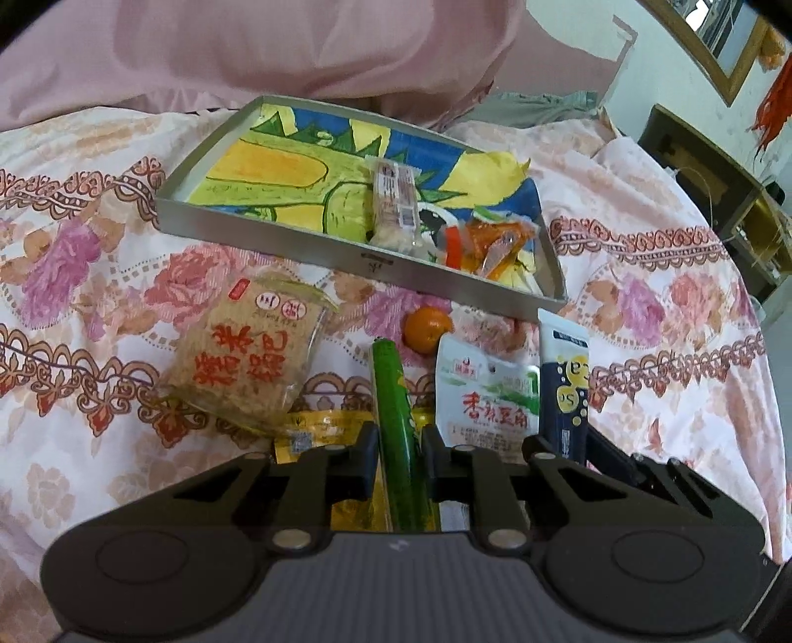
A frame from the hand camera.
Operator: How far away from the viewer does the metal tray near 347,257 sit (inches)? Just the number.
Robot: 10.3
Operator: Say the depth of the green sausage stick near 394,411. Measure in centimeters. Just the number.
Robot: 14.1
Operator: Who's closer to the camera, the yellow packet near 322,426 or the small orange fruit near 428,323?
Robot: yellow packet
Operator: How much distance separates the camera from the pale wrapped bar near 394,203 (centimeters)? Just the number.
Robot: 29.6
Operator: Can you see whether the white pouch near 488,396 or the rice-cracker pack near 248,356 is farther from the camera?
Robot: white pouch
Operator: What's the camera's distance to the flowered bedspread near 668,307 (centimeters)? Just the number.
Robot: 36.2
